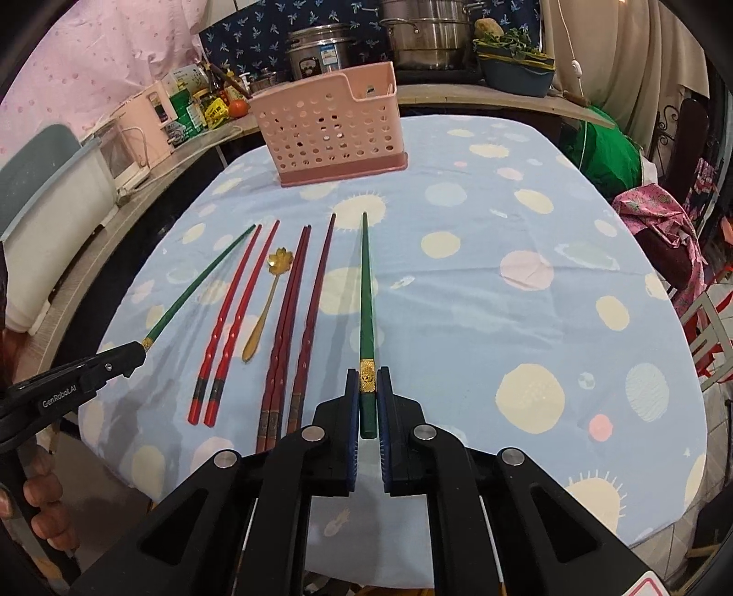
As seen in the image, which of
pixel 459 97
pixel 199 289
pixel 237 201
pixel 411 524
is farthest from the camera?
pixel 459 97

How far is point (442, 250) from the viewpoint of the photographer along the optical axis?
0.786 feet

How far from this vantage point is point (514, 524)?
0.045m

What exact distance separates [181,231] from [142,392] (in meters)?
0.282

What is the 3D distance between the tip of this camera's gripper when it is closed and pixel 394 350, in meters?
0.066

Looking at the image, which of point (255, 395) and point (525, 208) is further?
point (525, 208)

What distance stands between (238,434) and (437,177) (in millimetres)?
338

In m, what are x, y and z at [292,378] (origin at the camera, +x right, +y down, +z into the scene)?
(-0.054, 0.050, 0.193)

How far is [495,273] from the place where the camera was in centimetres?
21.4

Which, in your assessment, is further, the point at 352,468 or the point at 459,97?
the point at 459,97

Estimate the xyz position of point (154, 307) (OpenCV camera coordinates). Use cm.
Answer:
(-26.5, 0.0, 27.8)

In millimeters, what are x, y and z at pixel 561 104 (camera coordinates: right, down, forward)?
(546, -575, 500)

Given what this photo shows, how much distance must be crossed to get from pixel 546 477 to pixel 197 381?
243 mm

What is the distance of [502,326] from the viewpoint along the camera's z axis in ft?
0.608

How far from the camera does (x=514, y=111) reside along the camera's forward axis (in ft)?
1.738

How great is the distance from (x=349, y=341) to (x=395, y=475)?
0.464ft

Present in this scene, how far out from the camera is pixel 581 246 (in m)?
0.214

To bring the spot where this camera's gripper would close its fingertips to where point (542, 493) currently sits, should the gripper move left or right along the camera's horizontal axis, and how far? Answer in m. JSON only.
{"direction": "right", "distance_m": 0.043}

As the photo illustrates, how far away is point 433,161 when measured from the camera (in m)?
0.345

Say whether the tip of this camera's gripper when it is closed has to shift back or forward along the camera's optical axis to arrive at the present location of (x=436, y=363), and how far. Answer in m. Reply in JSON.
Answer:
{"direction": "forward", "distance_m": 0.052}

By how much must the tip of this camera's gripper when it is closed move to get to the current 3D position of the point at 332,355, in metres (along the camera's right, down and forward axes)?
(-0.027, -0.003, 0.070)

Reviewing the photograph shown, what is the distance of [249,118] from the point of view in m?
0.712

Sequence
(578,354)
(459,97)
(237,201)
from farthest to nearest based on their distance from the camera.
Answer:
(459,97) > (237,201) > (578,354)

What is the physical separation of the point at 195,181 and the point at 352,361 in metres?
0.726

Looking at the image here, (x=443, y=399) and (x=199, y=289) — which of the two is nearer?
(x=443, y=399)

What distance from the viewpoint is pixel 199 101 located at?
0.737 m

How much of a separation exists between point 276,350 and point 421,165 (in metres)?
0.295
